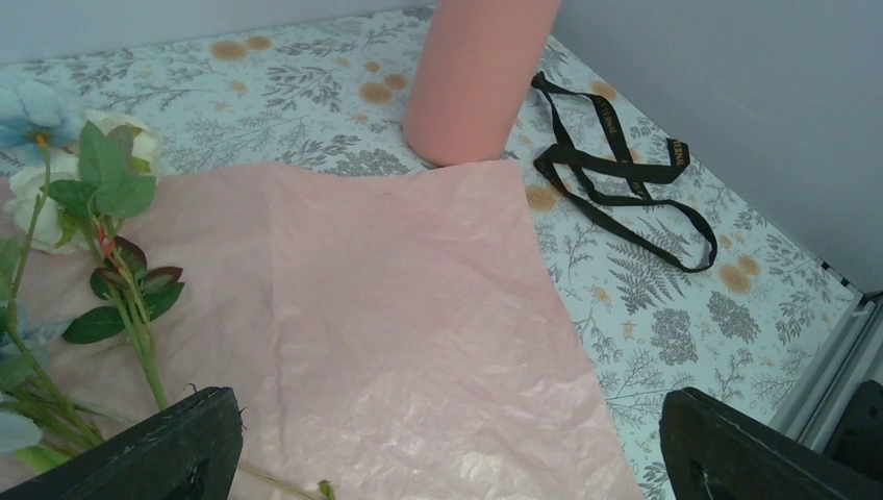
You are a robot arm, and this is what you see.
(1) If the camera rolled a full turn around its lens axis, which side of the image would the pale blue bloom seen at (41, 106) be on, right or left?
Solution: left
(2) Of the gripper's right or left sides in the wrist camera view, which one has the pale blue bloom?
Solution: left
